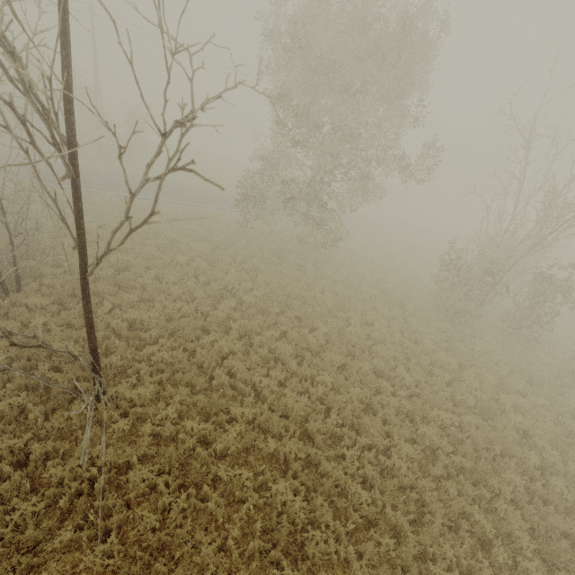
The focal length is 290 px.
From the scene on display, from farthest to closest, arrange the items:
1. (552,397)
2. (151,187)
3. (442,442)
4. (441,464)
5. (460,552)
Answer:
1. (151,187)
2. (552,397)
3. (442,442)
4. (441,464)
5. (460,552)

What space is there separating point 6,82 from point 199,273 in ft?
108

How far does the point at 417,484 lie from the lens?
23.7 feet

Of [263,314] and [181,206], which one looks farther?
[181,206]

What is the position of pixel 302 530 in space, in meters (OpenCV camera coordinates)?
(0.31, 5.06, 5.98)

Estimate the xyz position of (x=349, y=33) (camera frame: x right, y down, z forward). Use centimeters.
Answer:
(266, -1096, 1241)

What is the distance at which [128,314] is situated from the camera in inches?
387

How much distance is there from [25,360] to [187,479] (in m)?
5.46

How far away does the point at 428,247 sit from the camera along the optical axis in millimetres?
27578

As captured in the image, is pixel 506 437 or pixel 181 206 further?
pixel 181 206

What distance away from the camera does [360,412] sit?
8.73 m

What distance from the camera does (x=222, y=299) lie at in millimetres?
12023

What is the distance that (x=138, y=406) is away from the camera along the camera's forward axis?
7.49 meters

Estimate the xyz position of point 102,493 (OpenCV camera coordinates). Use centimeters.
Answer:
(-369, 412, 574)

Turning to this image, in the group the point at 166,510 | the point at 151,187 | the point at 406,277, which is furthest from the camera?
the point at 151,187

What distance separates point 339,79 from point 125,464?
16245mm

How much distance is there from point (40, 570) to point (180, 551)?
7.03 ft

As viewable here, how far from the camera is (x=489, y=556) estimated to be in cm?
635

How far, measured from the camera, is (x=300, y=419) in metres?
7.92

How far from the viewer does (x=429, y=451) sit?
330 inches

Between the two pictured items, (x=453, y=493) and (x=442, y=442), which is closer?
(x=453, y=493)

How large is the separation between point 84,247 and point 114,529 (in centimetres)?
509

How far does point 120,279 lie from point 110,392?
5815 mm
